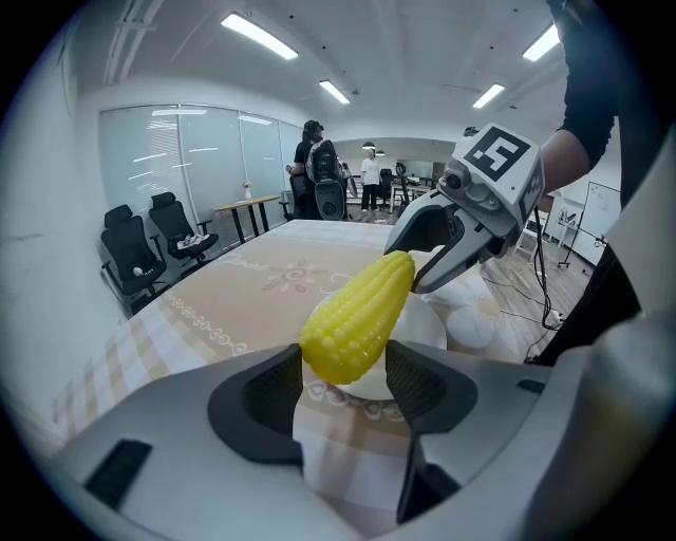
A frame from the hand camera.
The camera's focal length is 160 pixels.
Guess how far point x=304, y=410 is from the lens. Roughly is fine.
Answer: 11 cm
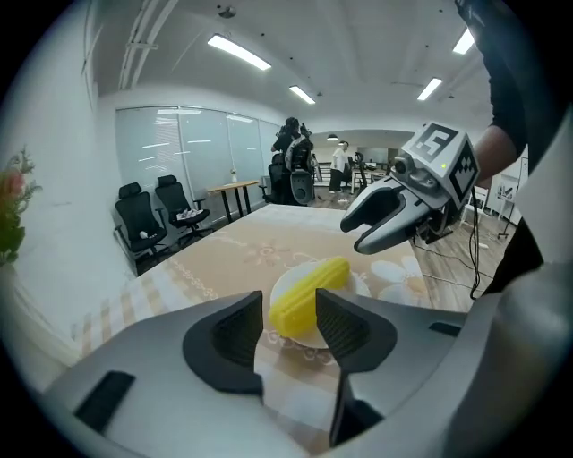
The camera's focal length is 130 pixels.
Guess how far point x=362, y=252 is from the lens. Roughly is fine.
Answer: 15 cm
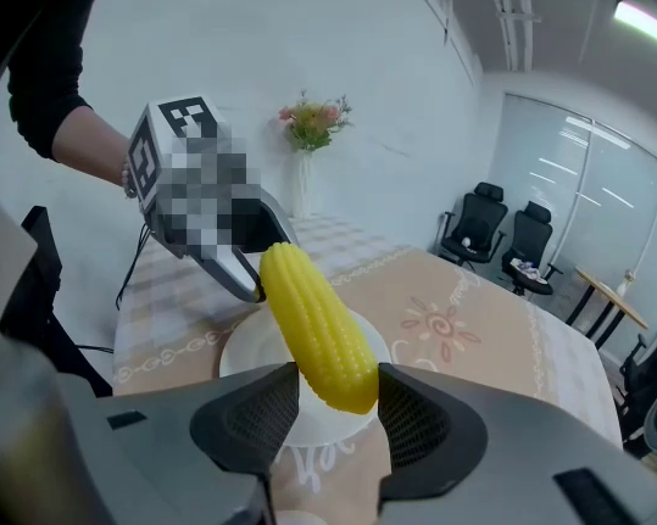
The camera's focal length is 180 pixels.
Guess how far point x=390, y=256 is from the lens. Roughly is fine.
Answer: 40 cm
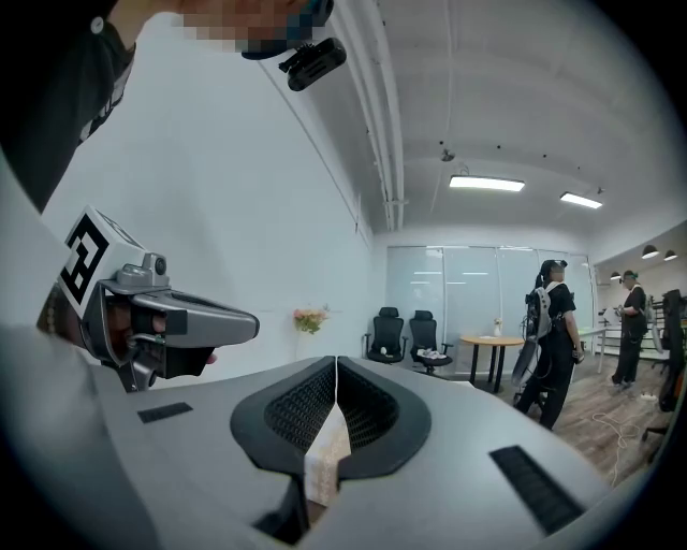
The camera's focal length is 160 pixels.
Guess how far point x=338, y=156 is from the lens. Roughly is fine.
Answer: 130 cm
